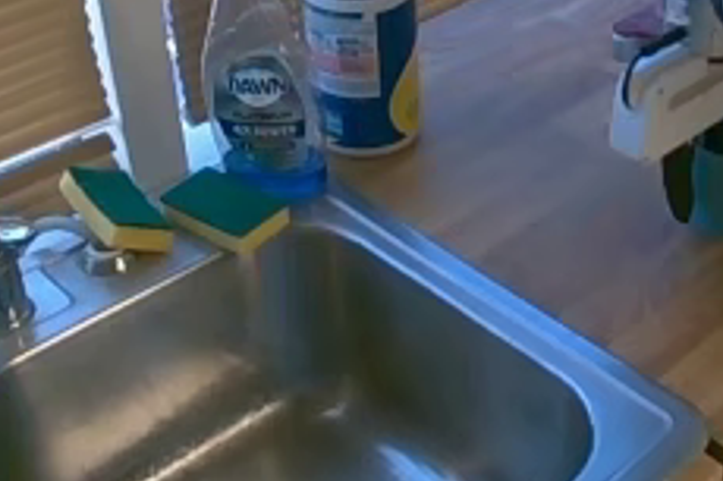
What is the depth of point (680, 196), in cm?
105.1
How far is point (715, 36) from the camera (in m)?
0.955
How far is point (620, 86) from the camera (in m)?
0.963
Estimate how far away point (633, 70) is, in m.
0.940
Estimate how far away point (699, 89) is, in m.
0.990
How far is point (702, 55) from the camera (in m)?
0.972
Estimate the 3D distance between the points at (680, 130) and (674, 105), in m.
0.027
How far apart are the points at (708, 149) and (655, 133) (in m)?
0.133
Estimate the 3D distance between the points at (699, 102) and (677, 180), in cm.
8.4
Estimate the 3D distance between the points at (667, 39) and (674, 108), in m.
0.055
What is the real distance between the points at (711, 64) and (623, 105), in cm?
7.9
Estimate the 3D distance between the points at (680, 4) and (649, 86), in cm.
6.7
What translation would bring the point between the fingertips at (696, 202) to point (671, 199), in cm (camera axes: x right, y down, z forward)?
-2.5, -0.5, -2.2
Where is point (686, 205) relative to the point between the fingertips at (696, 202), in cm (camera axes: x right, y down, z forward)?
-1.4, -0.1, -3.4
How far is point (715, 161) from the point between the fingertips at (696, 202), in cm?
3.9
